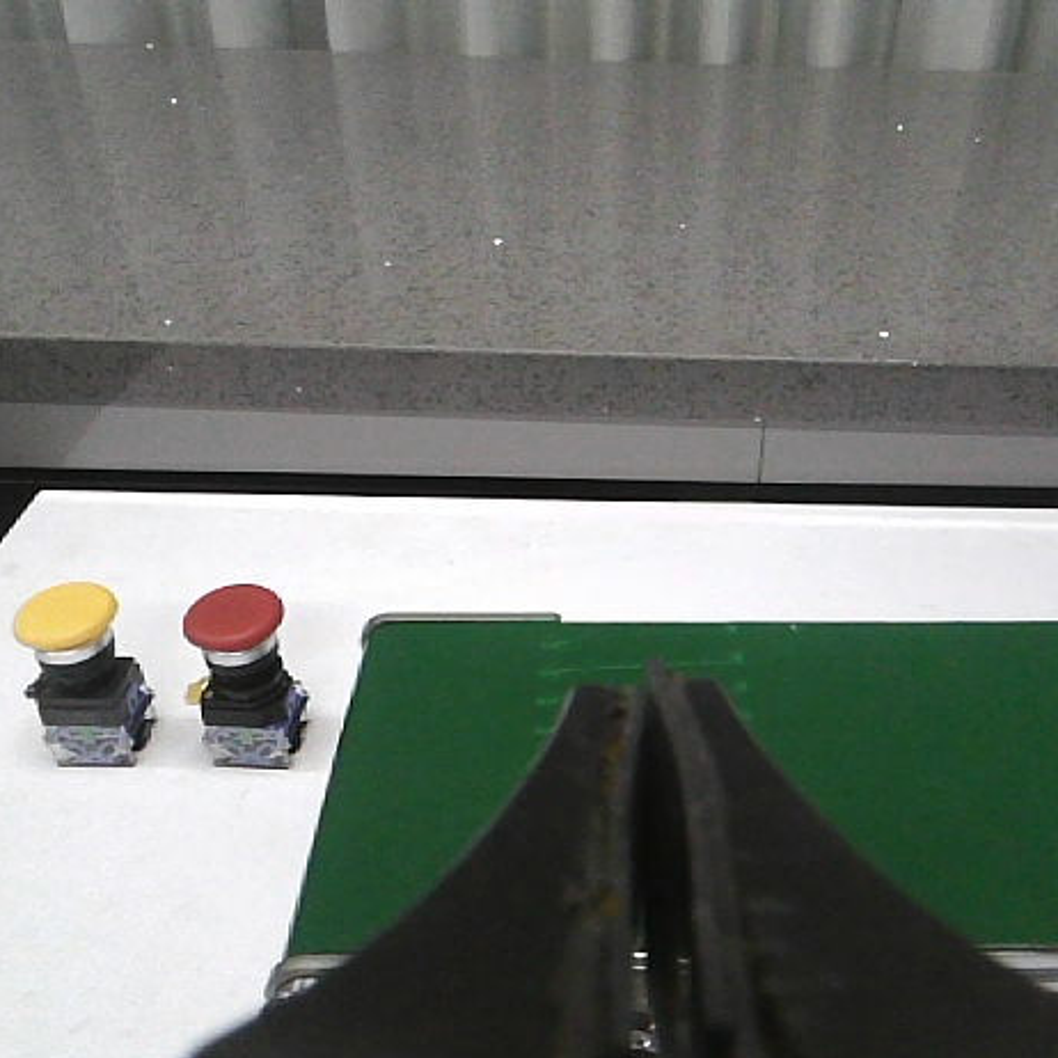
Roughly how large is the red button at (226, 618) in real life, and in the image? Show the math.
True span ≈ 3.7 cm
Opposite edges: (184, 618), (280, 618)
Span in pixels = 280 − 184 = 96 px
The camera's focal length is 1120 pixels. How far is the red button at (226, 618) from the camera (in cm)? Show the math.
Distance from the camera = focal length × true span ÷ span in pixels = 1120 × 3.7 ÷ 96 = 43.2 cm
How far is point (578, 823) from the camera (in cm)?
8.8
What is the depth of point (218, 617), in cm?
45.1
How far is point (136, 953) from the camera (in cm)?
41.0
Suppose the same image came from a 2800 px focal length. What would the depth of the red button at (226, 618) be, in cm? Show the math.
Distance from the camera = focal length × true span ÷ span in pixels = 2800 × 3.7 ÷ 96 = 107.9 cm
